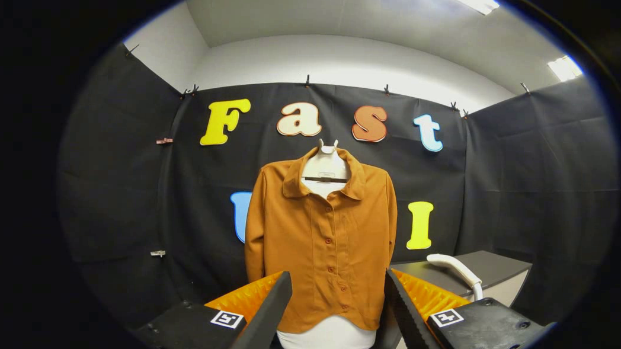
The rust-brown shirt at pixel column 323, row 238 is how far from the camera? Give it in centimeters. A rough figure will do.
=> 49 centimeters
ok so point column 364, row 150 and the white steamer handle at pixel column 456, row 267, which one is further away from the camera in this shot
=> Point column 364, row 150
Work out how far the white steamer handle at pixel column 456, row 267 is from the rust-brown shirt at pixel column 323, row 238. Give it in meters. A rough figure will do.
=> 0.42 meters
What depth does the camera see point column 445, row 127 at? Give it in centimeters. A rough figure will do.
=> 103 centimeters
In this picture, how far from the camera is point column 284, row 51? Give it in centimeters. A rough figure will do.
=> 113 centimeters
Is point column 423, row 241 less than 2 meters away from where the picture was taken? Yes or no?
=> Yes
